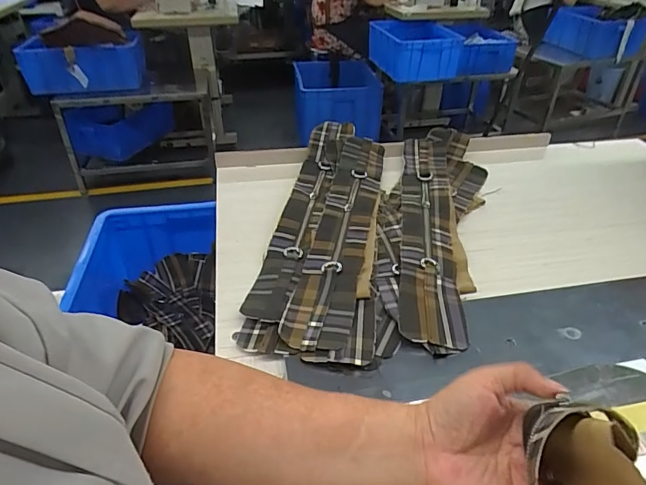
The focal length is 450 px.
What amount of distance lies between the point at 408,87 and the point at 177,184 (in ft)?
4.295

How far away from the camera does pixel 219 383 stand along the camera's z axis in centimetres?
32.6

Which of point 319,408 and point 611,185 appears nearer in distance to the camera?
point 319,408

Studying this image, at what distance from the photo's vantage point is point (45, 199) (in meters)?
2.014

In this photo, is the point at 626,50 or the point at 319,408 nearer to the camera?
the point at 319,408

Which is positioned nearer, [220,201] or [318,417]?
[318,417]

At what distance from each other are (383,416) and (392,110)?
260.8 centimetres

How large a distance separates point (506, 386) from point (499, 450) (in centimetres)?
5.1

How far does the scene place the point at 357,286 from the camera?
0.497m

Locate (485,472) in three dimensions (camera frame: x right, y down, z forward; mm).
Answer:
(112, 158, 311)

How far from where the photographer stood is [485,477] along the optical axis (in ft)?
1.010

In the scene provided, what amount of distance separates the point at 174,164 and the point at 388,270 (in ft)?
6.621

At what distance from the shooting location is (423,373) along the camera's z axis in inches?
16.62

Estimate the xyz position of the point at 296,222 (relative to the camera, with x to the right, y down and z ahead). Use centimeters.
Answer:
(-3.5, -2.7, 59.4)

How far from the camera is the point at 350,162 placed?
71.5cm

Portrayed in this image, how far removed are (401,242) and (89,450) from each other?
1.370 ft

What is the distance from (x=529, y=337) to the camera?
0.457 metres

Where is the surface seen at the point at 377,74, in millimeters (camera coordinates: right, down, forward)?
(300, -931, 2505)

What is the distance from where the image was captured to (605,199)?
26.94 inches

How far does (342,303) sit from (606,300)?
0.951 feet

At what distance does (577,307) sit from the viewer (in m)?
0.490

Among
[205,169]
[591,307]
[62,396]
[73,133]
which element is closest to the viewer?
[62,396]

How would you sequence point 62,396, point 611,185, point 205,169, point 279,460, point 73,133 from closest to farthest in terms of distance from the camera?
point 62,396
point 279,460
point 611,185
point 73,133
point 205,169
